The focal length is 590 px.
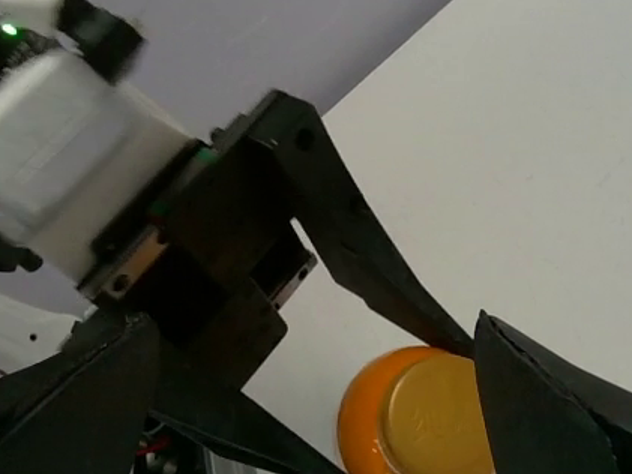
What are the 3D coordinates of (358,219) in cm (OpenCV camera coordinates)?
(1.5, -0.6, 21.1)

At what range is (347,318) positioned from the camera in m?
0.55

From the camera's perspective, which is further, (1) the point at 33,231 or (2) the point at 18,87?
(1) the point at 33,231

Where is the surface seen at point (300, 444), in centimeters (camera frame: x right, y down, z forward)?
(-0.5, 7.1, 19.7)

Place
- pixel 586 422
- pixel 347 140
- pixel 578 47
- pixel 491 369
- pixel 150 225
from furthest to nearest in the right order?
pixel 347 140 > pixel 578 47 > pixel 150 225 > pixel 491 369 > pixel 586 422

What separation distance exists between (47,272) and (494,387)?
0.85 metres

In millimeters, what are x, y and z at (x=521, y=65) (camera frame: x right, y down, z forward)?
(206, -172, 585)

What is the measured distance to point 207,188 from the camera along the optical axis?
192mm

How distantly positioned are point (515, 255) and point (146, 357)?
383 millimetres

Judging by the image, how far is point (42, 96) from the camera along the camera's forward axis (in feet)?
0.47

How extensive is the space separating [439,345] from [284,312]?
0.40m

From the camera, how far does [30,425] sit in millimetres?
88

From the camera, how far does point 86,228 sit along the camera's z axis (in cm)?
17.9

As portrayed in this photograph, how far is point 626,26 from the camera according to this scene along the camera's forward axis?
1.710 ft

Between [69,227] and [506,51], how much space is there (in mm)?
547

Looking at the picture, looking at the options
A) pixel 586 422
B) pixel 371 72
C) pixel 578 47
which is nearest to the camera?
pixel 586 422

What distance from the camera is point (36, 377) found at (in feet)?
0.33

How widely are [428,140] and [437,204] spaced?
0.09 meters

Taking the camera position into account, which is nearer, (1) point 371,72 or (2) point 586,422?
(2) point 586,422

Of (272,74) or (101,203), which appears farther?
(272,74)

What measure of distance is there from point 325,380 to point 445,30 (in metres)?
0.44

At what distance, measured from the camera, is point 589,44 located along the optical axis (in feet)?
1.77

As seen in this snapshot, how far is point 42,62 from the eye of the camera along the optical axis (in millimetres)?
143
